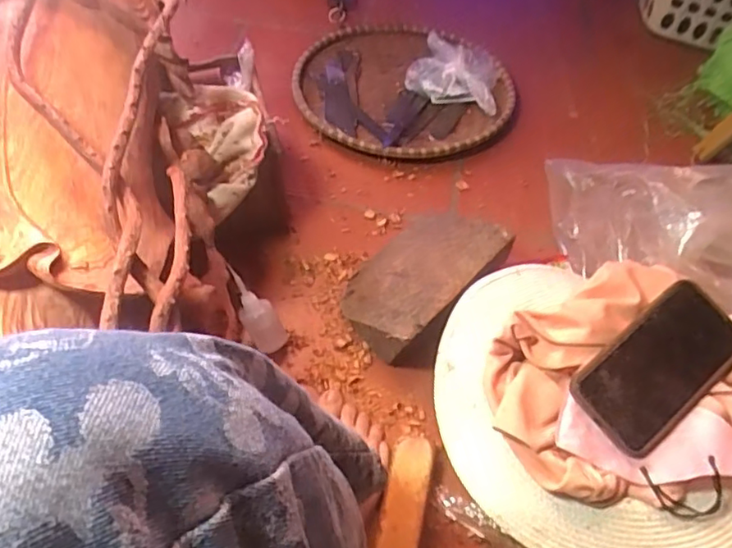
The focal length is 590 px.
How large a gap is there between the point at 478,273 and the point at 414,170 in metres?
0.250

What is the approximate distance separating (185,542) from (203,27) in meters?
1.014

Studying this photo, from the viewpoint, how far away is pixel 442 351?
57.3 centimetres

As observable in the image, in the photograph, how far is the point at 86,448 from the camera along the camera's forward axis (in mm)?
131

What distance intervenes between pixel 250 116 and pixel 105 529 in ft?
1.756

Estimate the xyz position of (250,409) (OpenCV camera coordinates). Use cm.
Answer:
(-3.6, 4.2, 18.3)

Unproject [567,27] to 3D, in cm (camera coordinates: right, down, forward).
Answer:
(39.0, -47.7, 114.1)

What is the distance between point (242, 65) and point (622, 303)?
1.738ft

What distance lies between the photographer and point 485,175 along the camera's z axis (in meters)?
0.824

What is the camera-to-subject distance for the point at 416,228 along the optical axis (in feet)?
2.438

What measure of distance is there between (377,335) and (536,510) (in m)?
0.221

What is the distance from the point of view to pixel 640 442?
19.20 inches

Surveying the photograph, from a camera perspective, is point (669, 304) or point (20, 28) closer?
point (20, 28)

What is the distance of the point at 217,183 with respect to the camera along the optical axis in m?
0.611

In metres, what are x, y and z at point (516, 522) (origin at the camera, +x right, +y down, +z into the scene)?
(0.126, 0.208, 0.492)

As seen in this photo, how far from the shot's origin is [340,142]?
2.725 feet

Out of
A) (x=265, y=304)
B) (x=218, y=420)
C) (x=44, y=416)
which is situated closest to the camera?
(x=44, y=416)

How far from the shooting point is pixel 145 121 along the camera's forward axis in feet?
1.766

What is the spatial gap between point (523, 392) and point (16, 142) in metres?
0.459

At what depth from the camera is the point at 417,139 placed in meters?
0.857

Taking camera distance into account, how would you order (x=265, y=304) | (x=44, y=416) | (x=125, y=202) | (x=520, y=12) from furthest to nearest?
(x=520, y=12) > (x=265, y=304) > (x=125, y=202) > (x=44, y=416)

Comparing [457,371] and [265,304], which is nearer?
[457,371]

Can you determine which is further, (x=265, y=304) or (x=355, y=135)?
(x=355, y=135)
